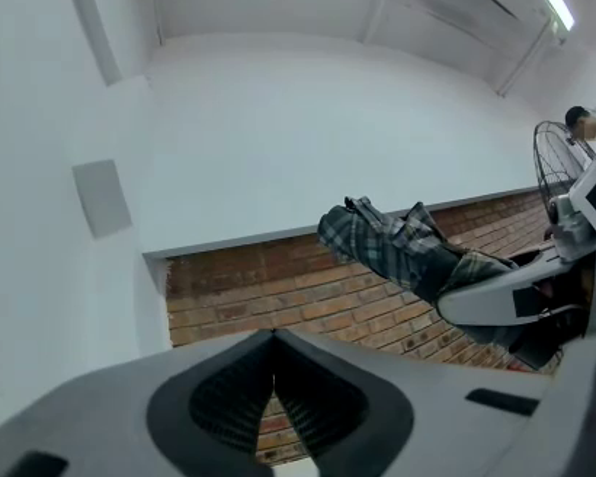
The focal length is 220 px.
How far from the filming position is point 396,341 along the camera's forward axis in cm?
82.0

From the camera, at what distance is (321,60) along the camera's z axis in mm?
1273

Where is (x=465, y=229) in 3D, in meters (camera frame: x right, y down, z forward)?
(0.986, -0.038, 1.145)

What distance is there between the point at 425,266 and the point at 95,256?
2.607 feet

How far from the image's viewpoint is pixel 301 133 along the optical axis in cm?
92.3

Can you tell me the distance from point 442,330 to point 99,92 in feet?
5.759

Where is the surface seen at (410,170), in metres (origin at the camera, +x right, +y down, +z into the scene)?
(0.553, -0.318, 0.989)

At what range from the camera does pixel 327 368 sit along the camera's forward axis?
7.4 cm

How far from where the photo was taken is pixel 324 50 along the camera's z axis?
1361 millimetres

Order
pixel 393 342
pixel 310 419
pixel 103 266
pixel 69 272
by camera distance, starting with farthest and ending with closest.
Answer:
pixel 393 342
pixel 103 266
pixel 69 272
pixel 310 419

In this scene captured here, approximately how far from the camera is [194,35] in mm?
1161

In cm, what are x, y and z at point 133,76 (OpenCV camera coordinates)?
(-77.9, -77.9, 70.8)

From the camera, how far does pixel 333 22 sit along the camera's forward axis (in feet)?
4.495

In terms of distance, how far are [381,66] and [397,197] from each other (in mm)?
1351

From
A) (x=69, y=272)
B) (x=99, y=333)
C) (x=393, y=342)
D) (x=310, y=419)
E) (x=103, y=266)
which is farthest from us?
(x=393, y=342)

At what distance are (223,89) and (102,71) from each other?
0.590 meters

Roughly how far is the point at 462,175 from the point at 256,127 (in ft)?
3.827

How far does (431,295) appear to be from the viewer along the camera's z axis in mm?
177

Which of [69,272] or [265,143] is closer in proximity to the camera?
[69,272]

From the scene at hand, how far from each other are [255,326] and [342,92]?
130.8cm

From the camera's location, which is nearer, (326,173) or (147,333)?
(147,333)

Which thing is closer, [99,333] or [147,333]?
[99,333]

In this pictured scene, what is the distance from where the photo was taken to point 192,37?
115.8 cm
